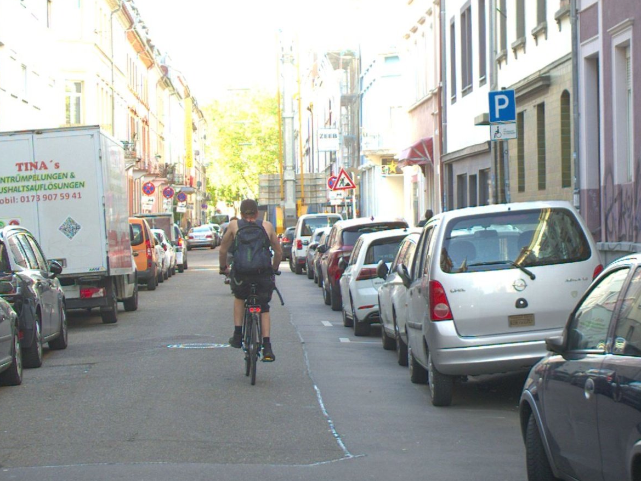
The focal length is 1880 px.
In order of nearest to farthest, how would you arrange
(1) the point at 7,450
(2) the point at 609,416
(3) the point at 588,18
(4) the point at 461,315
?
(2) the point at 609,416 → (1) the point at 7,450 → (4) the point at 461,315 → (3) the point at 588,18

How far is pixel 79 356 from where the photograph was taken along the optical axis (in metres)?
22.8

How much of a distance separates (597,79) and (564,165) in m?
4.11

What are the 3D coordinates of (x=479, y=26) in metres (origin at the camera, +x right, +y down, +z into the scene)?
(3.99, -5.33, 47.25)

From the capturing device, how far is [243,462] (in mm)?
12248

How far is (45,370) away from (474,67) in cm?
2827

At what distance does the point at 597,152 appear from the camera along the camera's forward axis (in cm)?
3007

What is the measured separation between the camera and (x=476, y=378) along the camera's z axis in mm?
15816

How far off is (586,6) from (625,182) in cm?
428

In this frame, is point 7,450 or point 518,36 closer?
point 7,450

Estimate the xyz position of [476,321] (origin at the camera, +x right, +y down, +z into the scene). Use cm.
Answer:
(129, 67, 1564)

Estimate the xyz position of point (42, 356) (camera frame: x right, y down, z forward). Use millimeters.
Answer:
(-3133, 1297, 21125)

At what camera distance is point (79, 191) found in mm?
30040

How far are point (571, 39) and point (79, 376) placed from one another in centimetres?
1540

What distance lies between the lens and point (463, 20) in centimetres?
5080

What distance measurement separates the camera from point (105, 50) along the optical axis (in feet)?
260

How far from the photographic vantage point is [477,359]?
1552 cm

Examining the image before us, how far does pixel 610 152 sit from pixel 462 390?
14.7 metres

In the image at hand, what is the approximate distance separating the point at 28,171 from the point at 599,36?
935 cm

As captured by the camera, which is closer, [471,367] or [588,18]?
[471,367]

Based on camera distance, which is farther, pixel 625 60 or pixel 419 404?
pixel 625 60

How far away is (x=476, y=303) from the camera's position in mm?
15557

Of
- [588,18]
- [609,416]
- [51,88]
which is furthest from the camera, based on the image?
[51,88]
